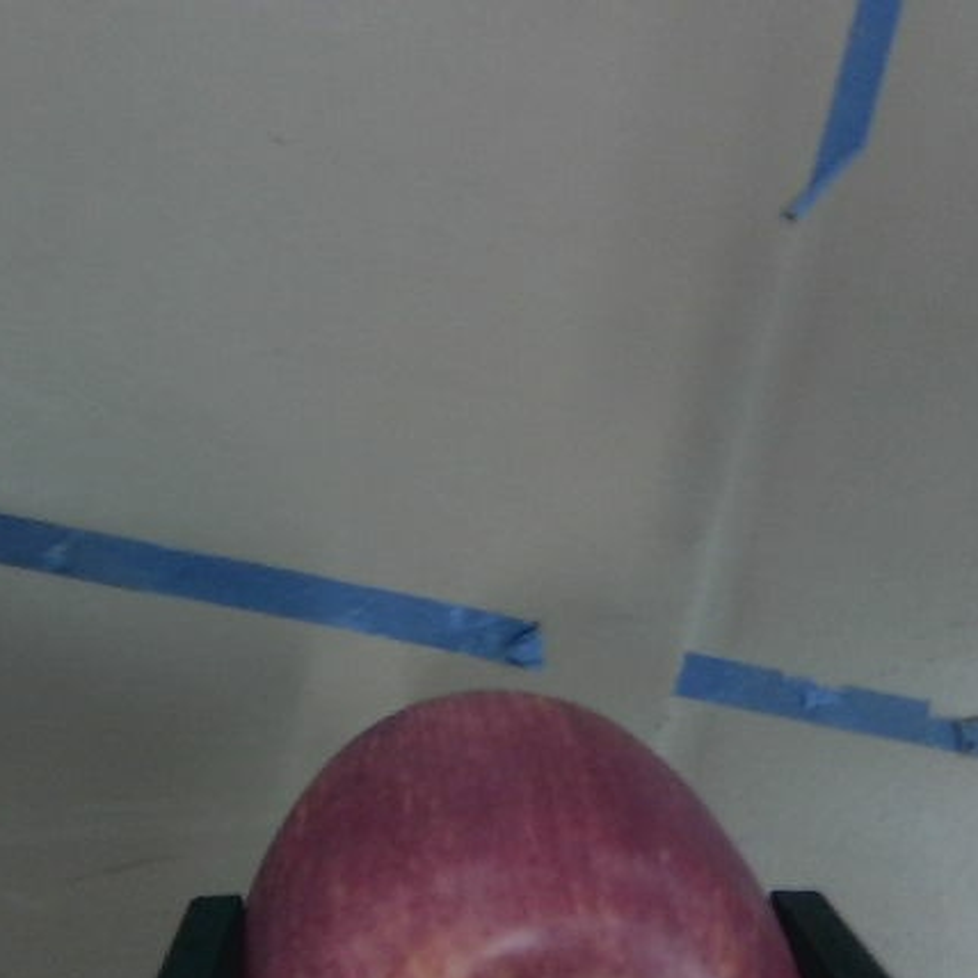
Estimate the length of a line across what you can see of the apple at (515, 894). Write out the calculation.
Actual size ≈ 7.4 cm
Endpoints: (250, 894), (764, 894)
Apparent size = 764 - 250 = 514 px
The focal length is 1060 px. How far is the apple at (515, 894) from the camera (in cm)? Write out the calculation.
Depth = focal length * actual size / apparent size = 1060 * 7.4 / 514 = 15.3 cm
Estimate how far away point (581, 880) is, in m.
0.142
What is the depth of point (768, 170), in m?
0.219
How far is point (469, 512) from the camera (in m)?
0.219
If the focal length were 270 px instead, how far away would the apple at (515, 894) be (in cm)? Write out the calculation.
Depth = focal length * actual size / apparent size = 270 * 7.4 / 514 = 3.9 cm
